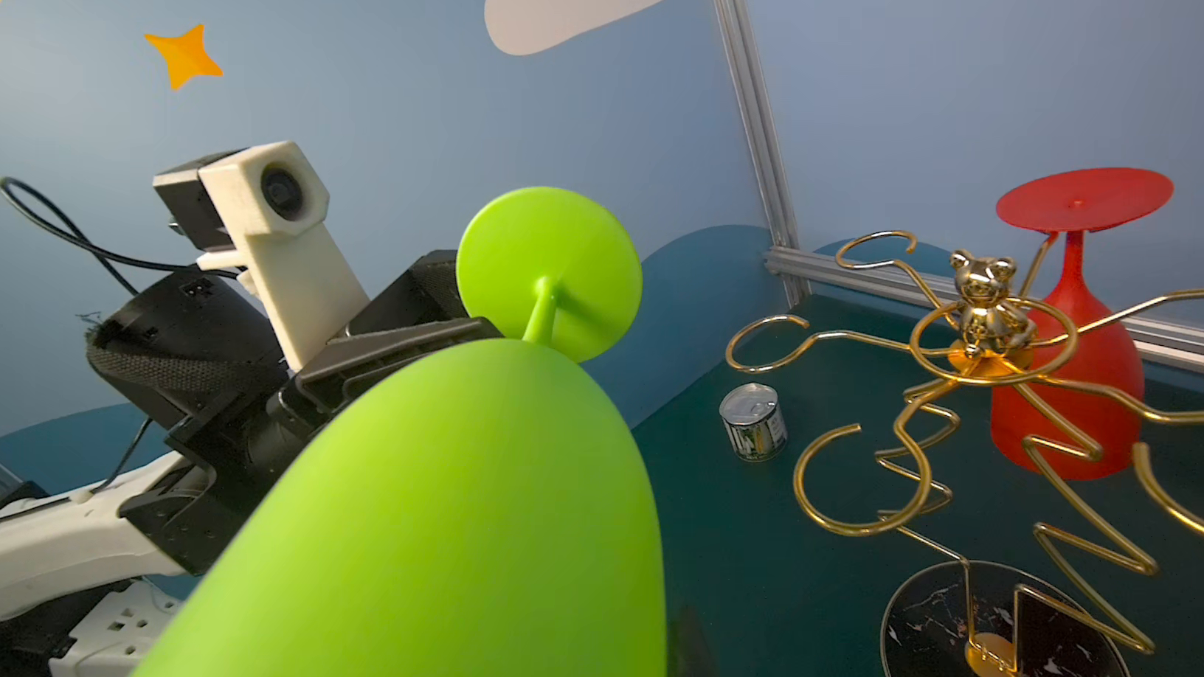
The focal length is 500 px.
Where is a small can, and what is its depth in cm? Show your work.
Position in the image: (749, 409)
Endpoints: (726, 429), (781, 415)
Size in pixels = √((781 − 726)² + (429 − 415)²) = 57 px
True size ≈ 7.1 cm
Depth = focal length × true size / size in pixels = 500 × 7.1 / 57 = 62.3 cm
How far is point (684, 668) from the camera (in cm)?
7.6
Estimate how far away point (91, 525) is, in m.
0.309
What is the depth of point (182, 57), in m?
0.499
